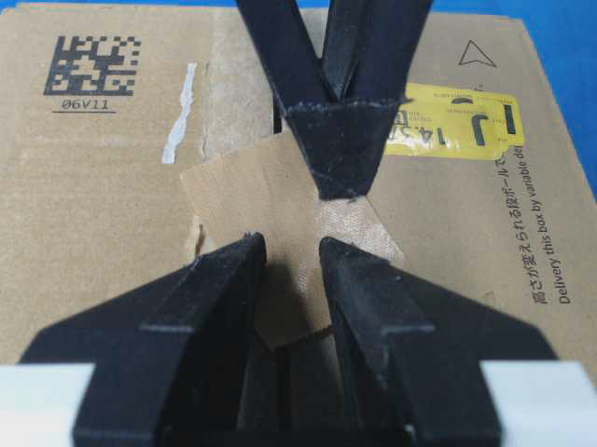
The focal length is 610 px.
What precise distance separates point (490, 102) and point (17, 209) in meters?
0.160

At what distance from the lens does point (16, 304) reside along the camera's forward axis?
16.1 cm

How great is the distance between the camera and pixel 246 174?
0.609 feet

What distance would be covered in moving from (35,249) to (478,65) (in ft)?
0.543

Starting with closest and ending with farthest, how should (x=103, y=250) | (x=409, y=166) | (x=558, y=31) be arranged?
(x=103, y=250) → (x=409, y=166) → (x=558, y=31)

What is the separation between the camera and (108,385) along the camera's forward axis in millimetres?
71

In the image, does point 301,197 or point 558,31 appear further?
point 558,31

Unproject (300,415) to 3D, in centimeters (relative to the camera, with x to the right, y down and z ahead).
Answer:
(0.1, 4.5, 14.9)

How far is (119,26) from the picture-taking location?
0.222 m

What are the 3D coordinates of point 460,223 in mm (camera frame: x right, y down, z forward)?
(50, -2, 185)

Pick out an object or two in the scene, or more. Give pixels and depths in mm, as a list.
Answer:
- black square code [90,65]: 211 mm
- tape [243,192]: 184 mm
- yellow sticker [452,127]: 206 mm

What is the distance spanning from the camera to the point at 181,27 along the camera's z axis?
0.223 m

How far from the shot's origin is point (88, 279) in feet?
0.545

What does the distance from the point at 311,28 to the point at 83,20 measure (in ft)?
0.276

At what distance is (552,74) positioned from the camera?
15.31 inches

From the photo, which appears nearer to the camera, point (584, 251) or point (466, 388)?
point (466, 388)

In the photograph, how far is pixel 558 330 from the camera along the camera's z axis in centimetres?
16.8

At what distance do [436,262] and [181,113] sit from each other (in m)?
0.095
